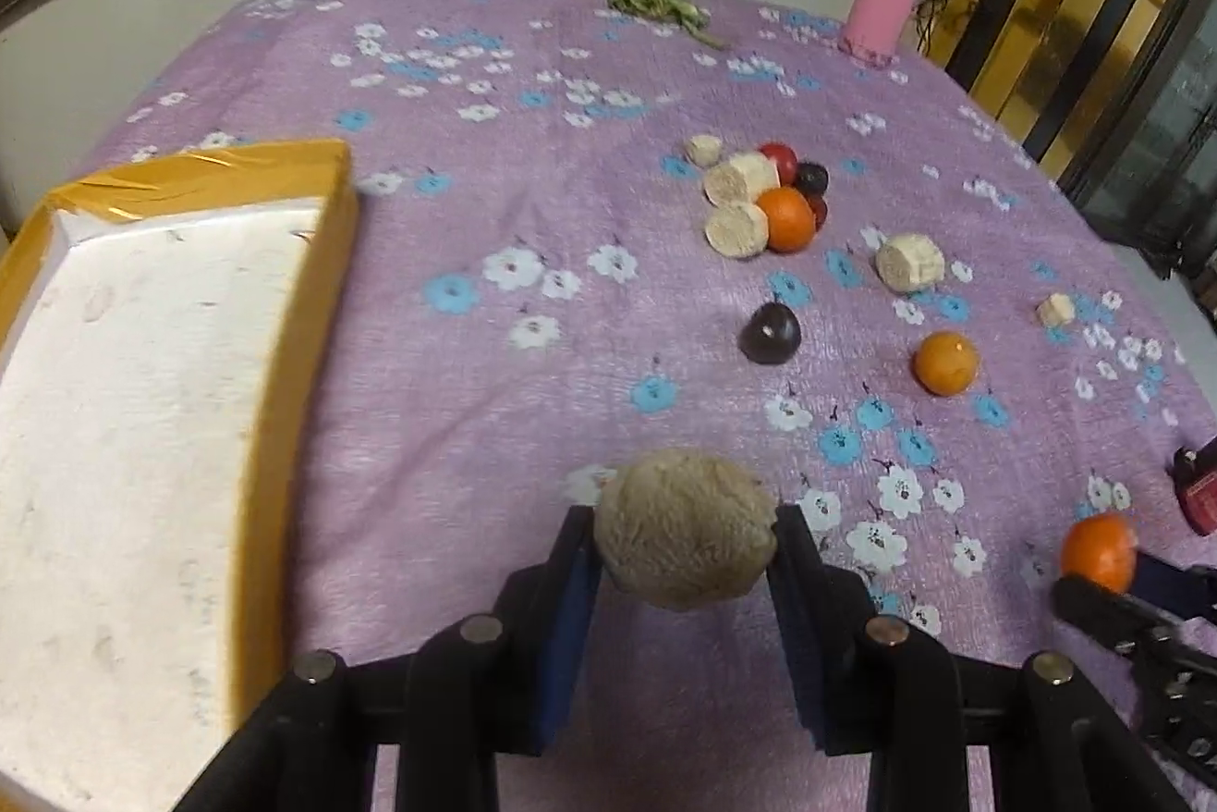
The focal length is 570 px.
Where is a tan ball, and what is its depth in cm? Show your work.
Position in the image: (681, 528)
Edges: (594, 529), (771, 529)
Span in pixels = 771 - 594 = 177 px
Real span ≈ 3.3 cm
Depth = focal length × real span / span in pixels = 570 × 3.3 / 177 = 10.6 cm
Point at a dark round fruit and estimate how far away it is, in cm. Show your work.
Position in the image: (773, 336)
Edges: (754, 361), (791, 308)
Span in pixels = √((791 - 754)² + (361 - 308)²) = 65 px
Real span ≈ 2.8 cm
Depth = focal length × real span / span in pixels = 570 × 2.8 / 65 = 24.6 cm
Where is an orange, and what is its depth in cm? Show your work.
Position in the image: (789, 215)
Edges: (778, 186), (797, 250)
Span in pixels = √((797 - 778)² + (250 - 186)²) = 67 px
Real span ≈ 3.4 cm
Depth = focal length × real span / span in pixels = 570 × 3.4 / 67 = 28.9 cm
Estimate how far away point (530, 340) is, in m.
0.224
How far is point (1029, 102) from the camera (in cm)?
111.8
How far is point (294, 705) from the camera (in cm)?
5.5
